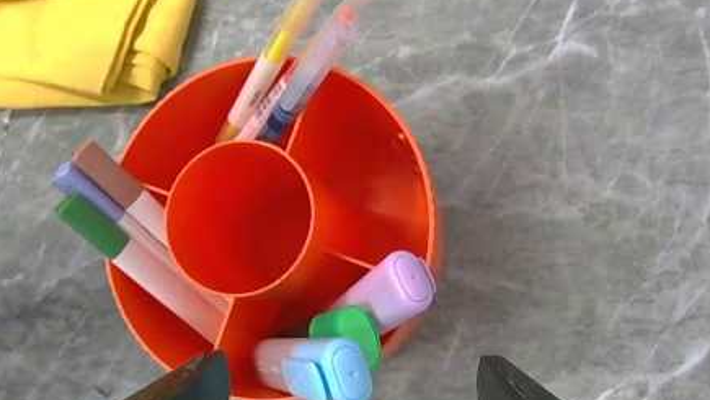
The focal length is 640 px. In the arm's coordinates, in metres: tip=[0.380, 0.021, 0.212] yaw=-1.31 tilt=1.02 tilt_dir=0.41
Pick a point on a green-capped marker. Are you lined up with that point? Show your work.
Green-capped marker: pixel (350, 324)
Where the gripper would land if lowered vertically: (456, 368)
Gap right in the image ≈ -0.024 m
Gap up in the image ≈ 0.017 m
Image right, in the arm's axes = (cos(yaw), sin(yaw)) = (cos(-1.31), sin(-1.31)) = (0.258, -0.966)
Image up, in the arm's axes = (-sin(yaw), cos(yaw)) = (0.966, 0.258)
Move = gap right × image right + gap up × image up = -0.024 × (0.258, -0.966) + 0.017 × (0.966, 0.258) = (0.010, 0.028) m
New position = tip + move = (0.380, 0.021) + (0.010, 0.028) = (0.390, 0.049) m
Length of the move = √(0.010² + 0.028²) = 0.030 m
Lined up (within 0.02 m)? 0.030 ≥ 0.02, so no
